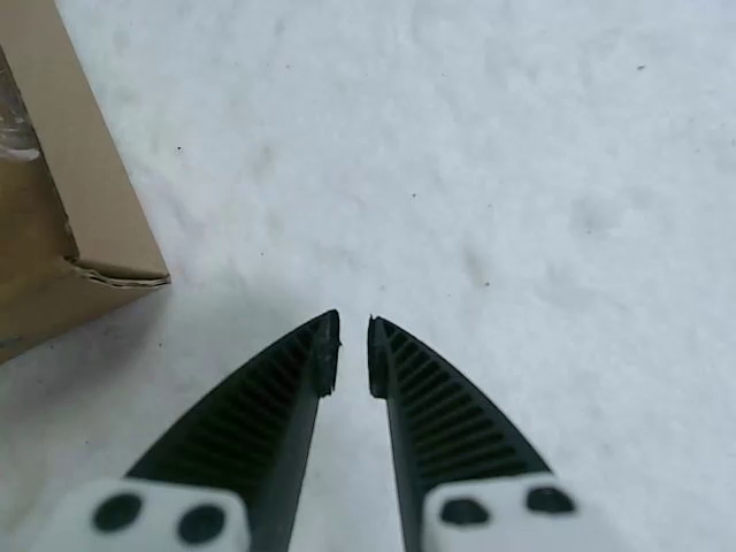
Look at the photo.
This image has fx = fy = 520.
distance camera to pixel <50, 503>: 16 cm
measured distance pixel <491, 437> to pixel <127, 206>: 13 cm
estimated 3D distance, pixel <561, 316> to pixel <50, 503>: 17 cm
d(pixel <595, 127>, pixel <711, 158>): 4 cm
